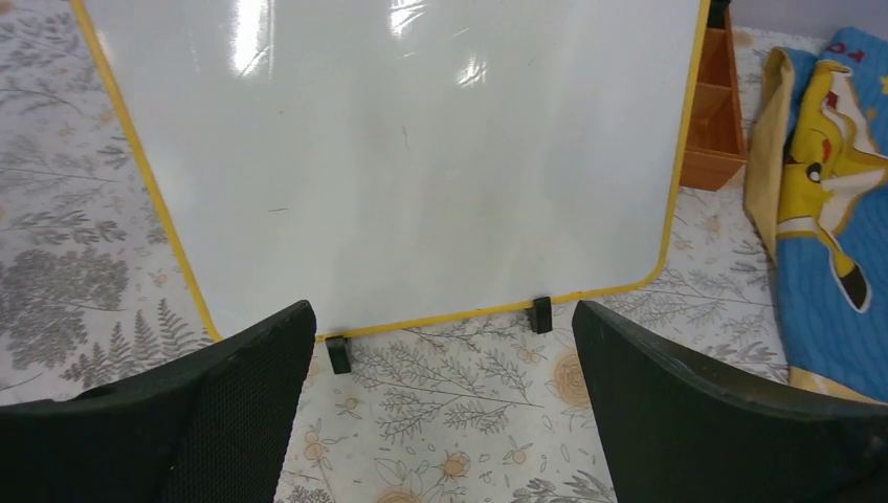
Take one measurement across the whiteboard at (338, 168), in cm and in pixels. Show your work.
Physical size ≈ 34.1 cm
Edge pixels: (142, 168), (672, 168)
Apparent size = 672 − 142 = 530 px
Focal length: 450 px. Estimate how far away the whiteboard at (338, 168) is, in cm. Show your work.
Distance = focal length × physical size ÷ apparent size = 450 × 34.1 ÷ 530 = 29.0 cm
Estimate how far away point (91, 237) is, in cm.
39.9
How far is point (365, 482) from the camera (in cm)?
32.2
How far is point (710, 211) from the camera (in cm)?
42.8
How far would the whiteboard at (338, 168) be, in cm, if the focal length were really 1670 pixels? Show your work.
Distance = focal length × physical size ÷ apparent size = 1670 × 34.1 ÷ 530 = 107.4 cm
